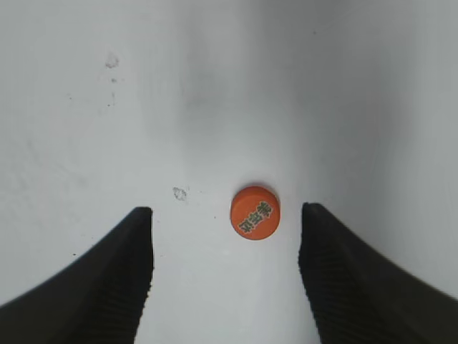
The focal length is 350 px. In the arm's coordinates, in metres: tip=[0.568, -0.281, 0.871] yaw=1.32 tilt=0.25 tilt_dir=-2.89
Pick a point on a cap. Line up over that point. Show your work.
Cap: pixel (254, 213)
Where the gripper would land: (242, 172)
Gap right in the picture: about 0.008 m
Gap up in the picture: about -0.022 m
Picture right, in the arm's axes = (cos(yaw), sin(yaw)) = (cos(1.32), sin(1.32)) = (0.248, 0.969)
Picture up, in the arm's axes = (-sin(yaw), cos(yaw)) = (-0.969, 0.248)
Move = gap right * picture right + gap up * picture up = 0.008 * (0.248, 0.969) + (-0.022) * (-0.969, 0.248) = (0.023, 0.002) m
Target = tip + move = (0.568, -0.281) + (0.023, 0.002) = (0.591, -0.279) m
Distance to move = sqrt(0.023^2 + 0.002^2) = 0.023 m
Already lined up (within 0.02 m)? 0.023 >= 0.02, so no
